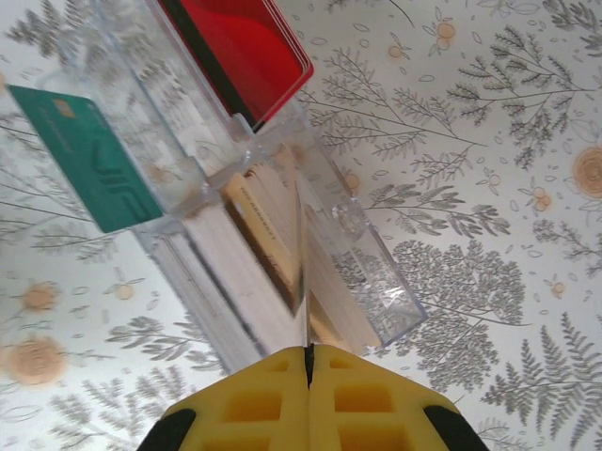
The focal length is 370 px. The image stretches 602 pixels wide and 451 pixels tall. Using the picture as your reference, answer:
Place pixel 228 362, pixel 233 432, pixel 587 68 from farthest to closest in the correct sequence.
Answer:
pixel 587 68
pixel 228 362
pixel 233 432

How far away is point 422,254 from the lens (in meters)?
0.256

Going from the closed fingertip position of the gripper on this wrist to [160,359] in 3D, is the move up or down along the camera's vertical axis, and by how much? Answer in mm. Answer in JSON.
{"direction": "down", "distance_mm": 49}

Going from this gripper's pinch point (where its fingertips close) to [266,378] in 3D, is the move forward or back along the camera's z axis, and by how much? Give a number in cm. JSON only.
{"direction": "back", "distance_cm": 2.0}

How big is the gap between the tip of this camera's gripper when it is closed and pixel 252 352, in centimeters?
9.6

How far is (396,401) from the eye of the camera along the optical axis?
2.53 inches

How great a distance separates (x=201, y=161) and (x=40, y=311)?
0.133 metres

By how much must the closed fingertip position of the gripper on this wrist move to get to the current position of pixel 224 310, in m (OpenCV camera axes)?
(-0.039, 0.005, 0.083)

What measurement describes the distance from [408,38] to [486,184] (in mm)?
119

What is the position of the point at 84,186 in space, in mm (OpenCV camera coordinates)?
(-111, -20, 185)

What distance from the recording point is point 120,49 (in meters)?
0.230

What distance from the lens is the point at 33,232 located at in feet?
0.723

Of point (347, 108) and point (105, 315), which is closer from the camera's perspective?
point (105, 315)

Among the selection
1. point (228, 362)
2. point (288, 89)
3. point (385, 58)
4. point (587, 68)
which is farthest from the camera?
point (587, 68)

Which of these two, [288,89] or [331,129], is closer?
[288,89]

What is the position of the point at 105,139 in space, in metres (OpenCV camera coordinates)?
(-0.117, -0.051, 0.216)

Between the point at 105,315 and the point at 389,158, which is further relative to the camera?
the point at 389,158

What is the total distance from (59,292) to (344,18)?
258 millimetres

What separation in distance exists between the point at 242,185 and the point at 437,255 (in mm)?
167

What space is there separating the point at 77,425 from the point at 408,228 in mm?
244

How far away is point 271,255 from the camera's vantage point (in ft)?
0.505

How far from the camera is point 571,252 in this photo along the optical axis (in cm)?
27.3

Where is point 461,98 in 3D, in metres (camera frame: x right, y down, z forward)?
(0.114, -0.092, 0.263)

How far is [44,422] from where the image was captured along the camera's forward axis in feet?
0.717

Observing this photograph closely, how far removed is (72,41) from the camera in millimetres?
226

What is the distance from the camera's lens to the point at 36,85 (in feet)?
0.730

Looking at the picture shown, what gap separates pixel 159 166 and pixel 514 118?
25.4 centimetres
